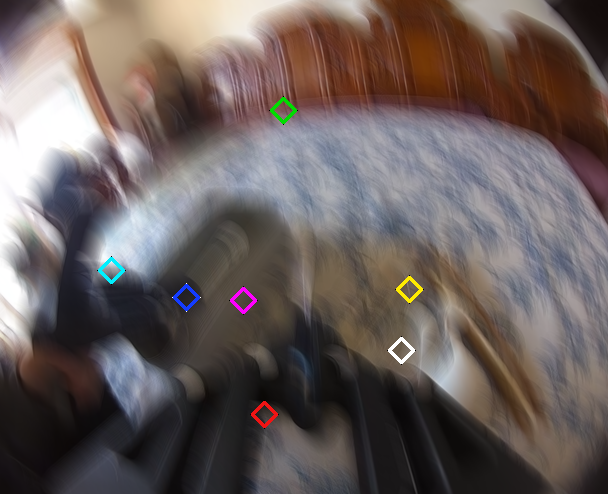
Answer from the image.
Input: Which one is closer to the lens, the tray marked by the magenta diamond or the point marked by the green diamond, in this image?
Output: The tray marked by the magenta diamond.
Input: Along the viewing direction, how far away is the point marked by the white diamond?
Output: Approximately 16.1 cm.
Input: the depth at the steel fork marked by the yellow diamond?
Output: Approximately 19.5 cm.
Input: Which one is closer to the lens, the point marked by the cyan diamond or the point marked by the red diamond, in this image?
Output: The point marked by the red diamond.
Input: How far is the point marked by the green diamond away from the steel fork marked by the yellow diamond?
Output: Approximately 148.0 cm.
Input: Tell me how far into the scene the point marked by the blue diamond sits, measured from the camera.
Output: Approximately 21.4 cm.
